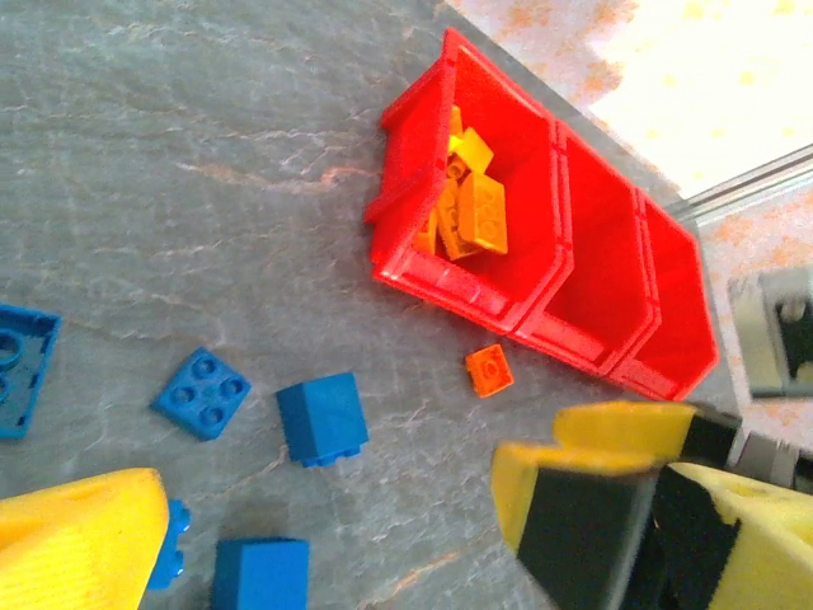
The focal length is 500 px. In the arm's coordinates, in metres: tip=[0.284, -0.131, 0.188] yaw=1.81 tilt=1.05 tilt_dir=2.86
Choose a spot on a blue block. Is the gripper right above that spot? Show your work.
Blue block: pixel (29, 331)
Spot straight below the gripper: (150, 506)
Error right in the image ~ -0.060 m
Error up in the image ~ 0.065 m
Image right, in the arm's axes = (cos(yaw), sin(yaw)) = (cos(1.81), sin(1.81)) = (-0.237, 0.972)
Image up, in the arm's axes = (-sin(yaw), cos(yaw)) = (-0.972, -0.237)
Move = error right * image right + error up * image up = -0.060 * (-0.237, 0.972) + 0.065 * (-0.972, -0.237) = (-0.049, -0.074) m
Goal = tip + move = (0.284, -0.131) + (-0.049, -0.074) = (0.235, -0.205) m
Length of the move = sqrt((-0.049)**2 + (-0.074)**2) = 0.089 m
Lined up (within 0.02 m)? 0.089 >= 0.02, so no
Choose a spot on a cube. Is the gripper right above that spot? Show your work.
Cube: pixel (320, 409)
Spot straight below the gripper: (150, 506)
Error right in the image ~ 0.064 m
Error up in the image ~ 0.045 m
Image right, in the arm's axes = (cos(yaw), sin(yaw)) = (cos(1.81), sin(1.81)) = (-0.237, 0.972)
Image up, in the arm's axes = (-sin(yaw), cos(yaw)) = (-0.972, -0.237)
Move = error right * image right + error up * image up = 0.064 * (-0.237, 0.972) + 0.045 * (-0.972, -0.237) = (-0.059, 0.052) m
Goal = tip + move = (0.284, -0.131) + (-0.059, 0.052) = (0.225, -0.079) m
Length of the move = sqrt((-0.059)**2 + 0.052**2) = 0.079 m
Lined up (within 0.02 m)? 0.079 >= 0.02, so no
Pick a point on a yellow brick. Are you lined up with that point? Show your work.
Yellow brick: pixel (480, 197)
Spot straight below the gripper: (150, 506)
Error right in the image ~ 0.186 m
Error up in the image ~ 0.220 m
Image right, in the arm's axes = (cos(yaw), sin(yaw)) = (cos(1.81), sin(1.81)) = (-0.237, 0.972)
Image up, in the arm's axes = (-sin(yaw), cos(yaw)) = (-0.972, -0.237)
Move = error right * image right + error up * image up = 0.186 * (-0.237, 0.972) + 0.220 * (-0.972, -0.237) = (-0.258, 0.129) m
Goal = tip + move = (0.284, -0.131) + (-0.258, 0.129) = (0.026, -0.002) m
Length of the move = sqrt((-0.258)**2 + 0.129**2) = 0.288 m
Lined up (within 0.02 m)? 0.288 >= 0.02, so no
